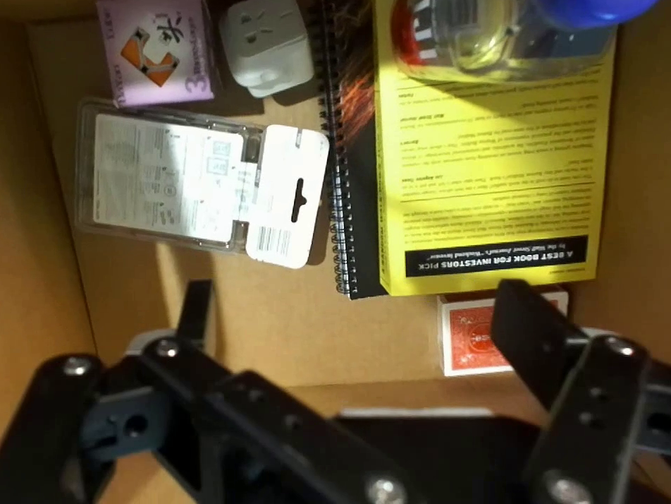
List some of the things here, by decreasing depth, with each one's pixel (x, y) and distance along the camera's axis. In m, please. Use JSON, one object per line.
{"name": "red playing card box", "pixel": [467, 346], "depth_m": 0.407}
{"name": "clear plastic package", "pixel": [205, 182], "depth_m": 0.369}

